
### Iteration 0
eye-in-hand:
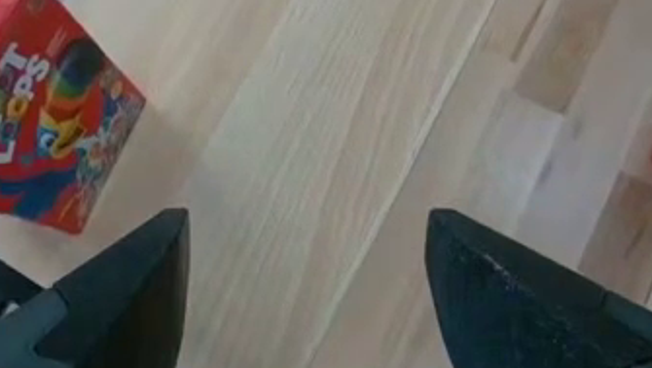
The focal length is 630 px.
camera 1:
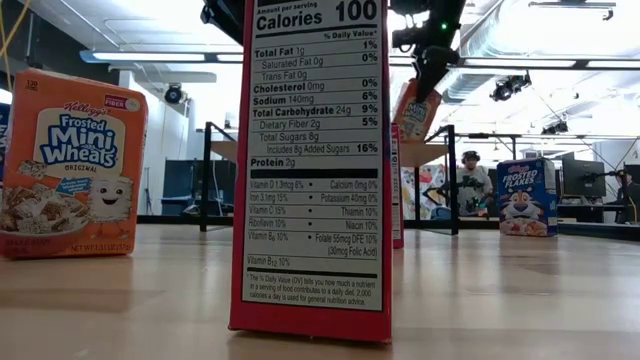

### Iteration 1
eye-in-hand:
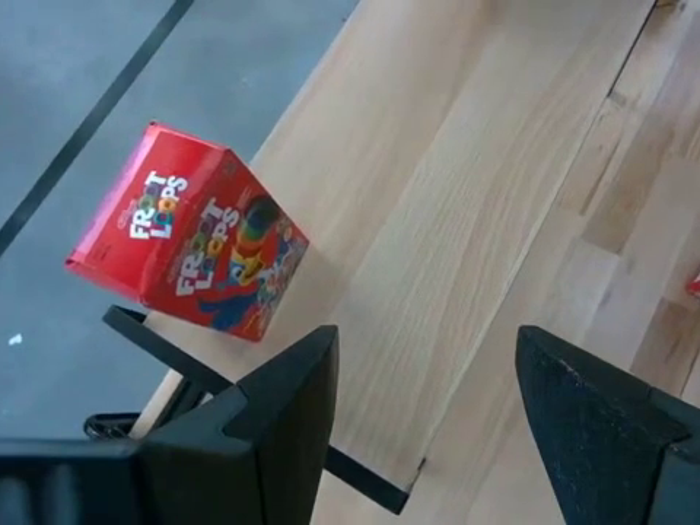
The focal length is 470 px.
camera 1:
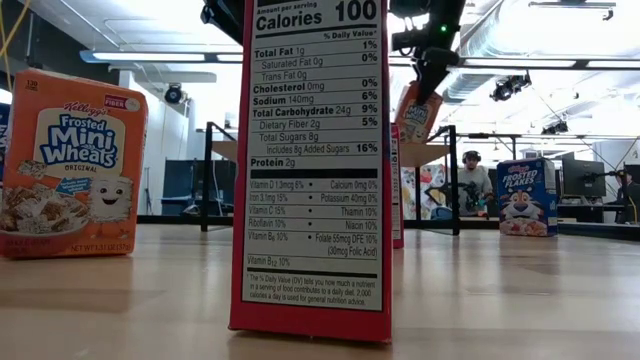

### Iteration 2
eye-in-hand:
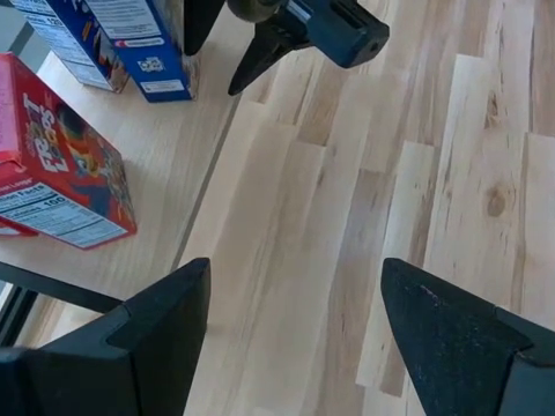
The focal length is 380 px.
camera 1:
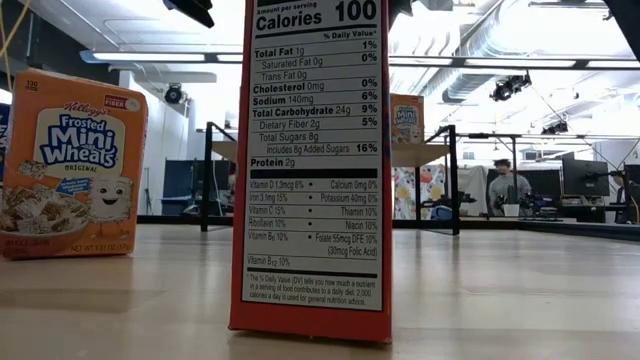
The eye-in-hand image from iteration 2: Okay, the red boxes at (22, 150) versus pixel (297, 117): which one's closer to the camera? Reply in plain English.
The red boxes at (22, 150) and pixel (297, 117) differ in depth, and the closer of them is the red boxes at (22, 150).
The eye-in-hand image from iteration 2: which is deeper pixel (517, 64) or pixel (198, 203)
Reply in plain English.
From the camera's viewpoint, the farther of pixel (517, 64) and pixel (198, 203) is pixel (517, 64).
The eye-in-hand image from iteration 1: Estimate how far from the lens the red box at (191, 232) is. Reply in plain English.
The red box at (191, 232) has a depth from the camera of 20.1 cm.
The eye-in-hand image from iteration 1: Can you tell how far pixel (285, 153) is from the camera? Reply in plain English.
The distance from the camera to pixel (285, 153) is 33.5 cm.
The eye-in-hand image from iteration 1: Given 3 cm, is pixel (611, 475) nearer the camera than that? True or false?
False
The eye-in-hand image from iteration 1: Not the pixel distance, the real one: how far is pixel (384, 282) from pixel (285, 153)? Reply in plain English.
Straight-line distance, pixel (384, 282) to pixel (285, 153): 11.8 cm.
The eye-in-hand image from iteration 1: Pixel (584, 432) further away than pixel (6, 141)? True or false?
False
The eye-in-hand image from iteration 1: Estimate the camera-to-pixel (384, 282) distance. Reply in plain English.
Relative to the camera, pixel (384, 282) sits at a depth of 29.3 cm.
